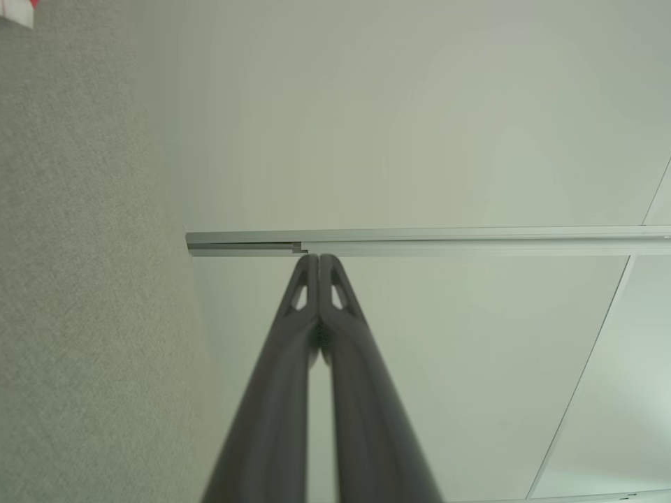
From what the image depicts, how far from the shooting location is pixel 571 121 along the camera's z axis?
2.140 ft

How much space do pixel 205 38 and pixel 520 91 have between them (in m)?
0.569

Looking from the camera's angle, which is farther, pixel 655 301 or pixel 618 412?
pixel 618 412

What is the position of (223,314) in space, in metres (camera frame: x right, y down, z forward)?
(-0.273, 0.152, 0.829)

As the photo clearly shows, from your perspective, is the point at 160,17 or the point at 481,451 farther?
the point at 481,451

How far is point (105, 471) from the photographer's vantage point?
0.761 feet

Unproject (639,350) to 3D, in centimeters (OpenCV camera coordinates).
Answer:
(84.3, 27.5, 95.0)

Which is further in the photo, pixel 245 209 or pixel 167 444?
pixel 245 209

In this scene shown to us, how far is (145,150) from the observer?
302 mm

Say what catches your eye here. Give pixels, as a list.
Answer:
- garment [10, 8]

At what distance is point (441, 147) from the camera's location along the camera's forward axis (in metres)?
0.666

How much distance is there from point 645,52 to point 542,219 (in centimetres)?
34.7

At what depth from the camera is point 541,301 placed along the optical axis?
85.1 centimetres

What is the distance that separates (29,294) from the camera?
17.5 centimetres

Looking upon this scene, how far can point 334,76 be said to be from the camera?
1.961 feet

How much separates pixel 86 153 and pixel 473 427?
118.7cm

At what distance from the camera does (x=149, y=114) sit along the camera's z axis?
31.3 centimetres

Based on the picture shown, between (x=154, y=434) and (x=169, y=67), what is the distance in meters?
0.574
